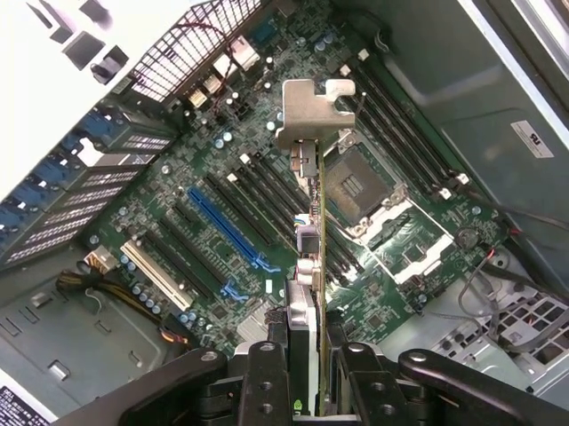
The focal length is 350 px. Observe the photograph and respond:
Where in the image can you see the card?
[313,266]

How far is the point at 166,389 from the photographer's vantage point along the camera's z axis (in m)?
0.091

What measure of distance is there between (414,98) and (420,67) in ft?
0.150

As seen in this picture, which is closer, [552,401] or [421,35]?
[421,35]

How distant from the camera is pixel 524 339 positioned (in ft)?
1.046

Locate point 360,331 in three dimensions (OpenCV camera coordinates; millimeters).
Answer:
(79, 117, 356)

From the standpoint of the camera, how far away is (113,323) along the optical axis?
30.7 cm

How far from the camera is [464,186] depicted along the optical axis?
12.53 inches

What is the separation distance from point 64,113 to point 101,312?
0.195 meters

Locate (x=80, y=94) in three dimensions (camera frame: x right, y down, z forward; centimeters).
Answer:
(-10.3, -6.2, 17.5)

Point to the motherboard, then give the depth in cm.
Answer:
[222, 186], 33.0 cm

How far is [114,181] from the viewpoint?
0.941 ft

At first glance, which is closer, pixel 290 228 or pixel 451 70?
pixel 451 70

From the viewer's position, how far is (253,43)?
1.006 feet

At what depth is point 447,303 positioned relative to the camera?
1.169ft

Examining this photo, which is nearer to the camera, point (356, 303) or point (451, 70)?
point (451, 70)

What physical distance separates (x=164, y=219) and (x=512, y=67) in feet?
0.958

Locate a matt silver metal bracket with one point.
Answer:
(313, 111)

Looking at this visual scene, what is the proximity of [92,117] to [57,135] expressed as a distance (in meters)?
0.031

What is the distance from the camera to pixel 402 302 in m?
0.354
